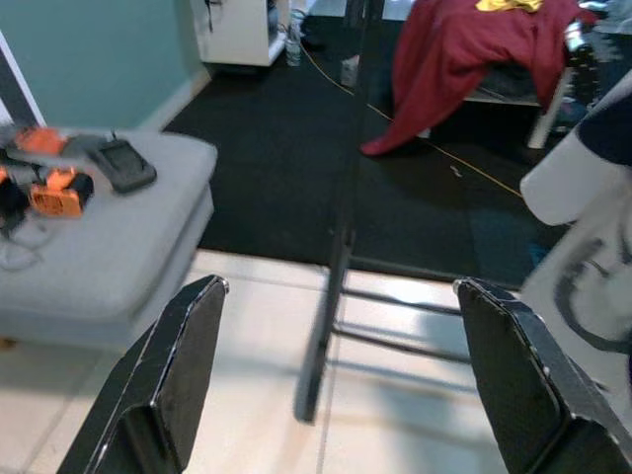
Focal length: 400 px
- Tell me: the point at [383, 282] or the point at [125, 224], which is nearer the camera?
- the point at [125, 224]
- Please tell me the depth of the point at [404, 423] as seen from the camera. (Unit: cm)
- 81.9 centimetres
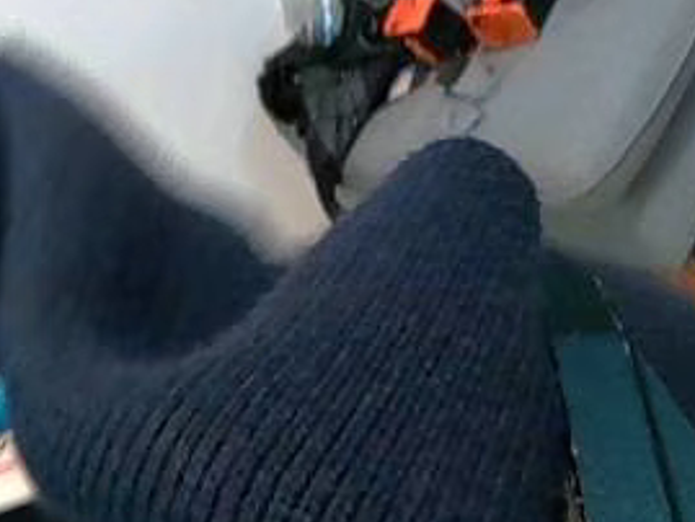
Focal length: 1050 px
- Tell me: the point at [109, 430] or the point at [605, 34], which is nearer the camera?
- the point at [109, 430]
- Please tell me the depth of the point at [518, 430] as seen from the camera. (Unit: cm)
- 7.0 centimetres
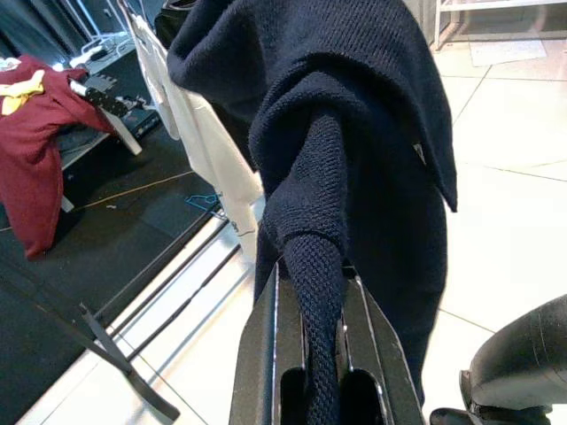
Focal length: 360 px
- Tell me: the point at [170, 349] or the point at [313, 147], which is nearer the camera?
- the point at [313, 147]
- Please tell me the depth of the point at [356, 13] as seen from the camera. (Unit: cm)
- 9.6 centimetres
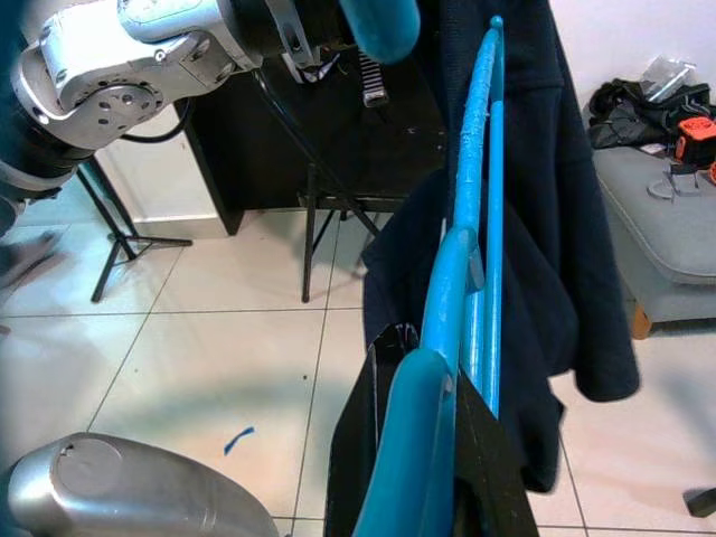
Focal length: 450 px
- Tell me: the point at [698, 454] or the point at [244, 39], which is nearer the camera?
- the point at [244, 39]
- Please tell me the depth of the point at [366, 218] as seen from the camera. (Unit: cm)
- 106.8 centimetres
